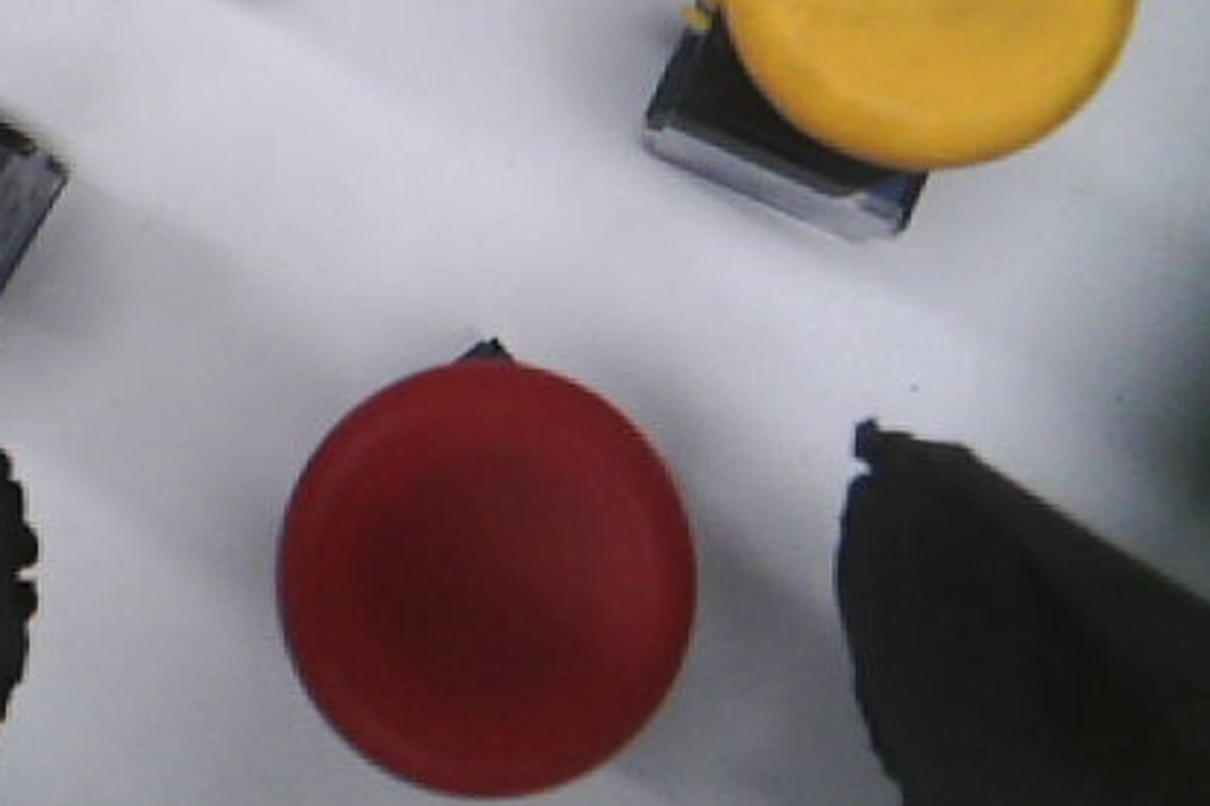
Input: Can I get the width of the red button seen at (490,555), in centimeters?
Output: About 3.8 centimeters across.
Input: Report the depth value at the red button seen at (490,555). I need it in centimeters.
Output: 13.1 centimeters, roughly.
